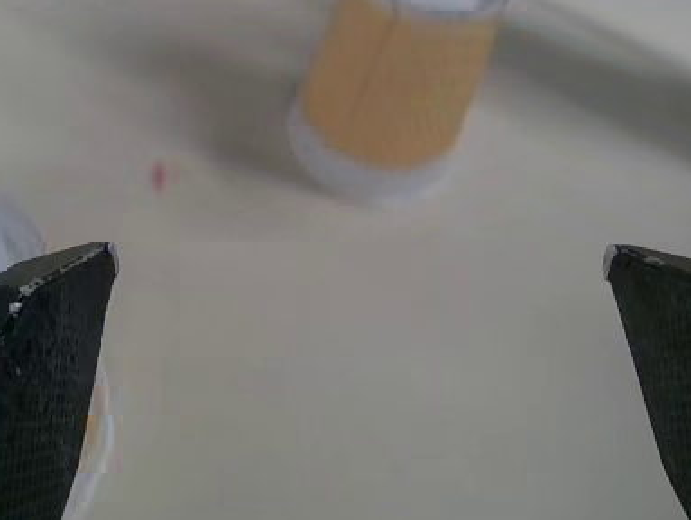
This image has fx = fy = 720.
1. Tell me the distance from the viewpoint to the spot at pixel (383, 2).
Approximately 22.9 centimeters.
2. Tell me the distance from the viewpoint to the spot at pixel (184, 172).
Approximately 27.2 centimeters.
3. Tell me the distance from the viewpoint to the spot at pixel (661, 387).
Approximately 9.2 centimeters.
